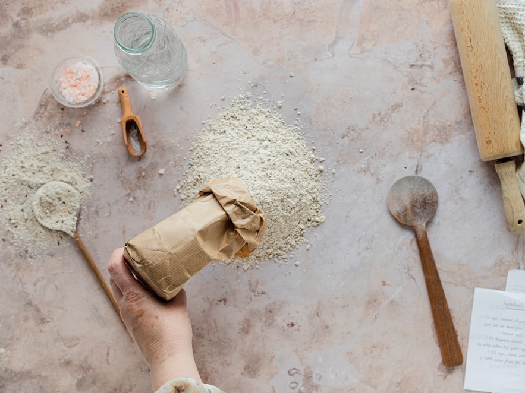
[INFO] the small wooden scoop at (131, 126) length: 100 mm
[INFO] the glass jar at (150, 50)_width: 84 mm
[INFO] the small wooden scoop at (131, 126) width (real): 28 mm
